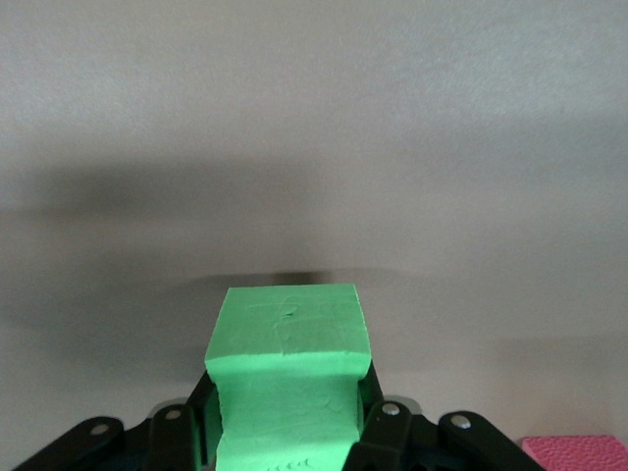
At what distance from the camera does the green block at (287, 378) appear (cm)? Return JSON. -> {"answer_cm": 13.5}
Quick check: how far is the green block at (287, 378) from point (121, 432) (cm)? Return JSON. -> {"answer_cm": 5.3}
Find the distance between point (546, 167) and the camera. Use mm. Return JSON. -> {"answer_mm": 201}
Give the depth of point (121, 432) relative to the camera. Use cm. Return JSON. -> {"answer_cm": 10.6}
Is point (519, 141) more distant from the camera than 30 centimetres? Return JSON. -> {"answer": false}
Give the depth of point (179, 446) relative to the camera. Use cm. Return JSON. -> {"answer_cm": 9.4}
